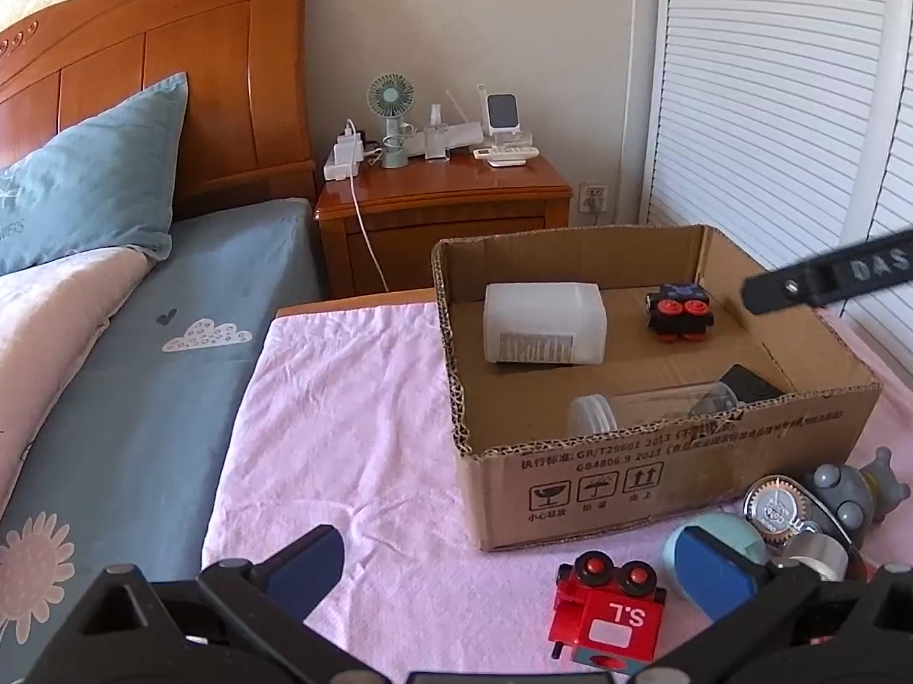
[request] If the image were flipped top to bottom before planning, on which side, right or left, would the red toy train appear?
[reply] right
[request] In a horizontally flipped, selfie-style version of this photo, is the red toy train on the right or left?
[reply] left
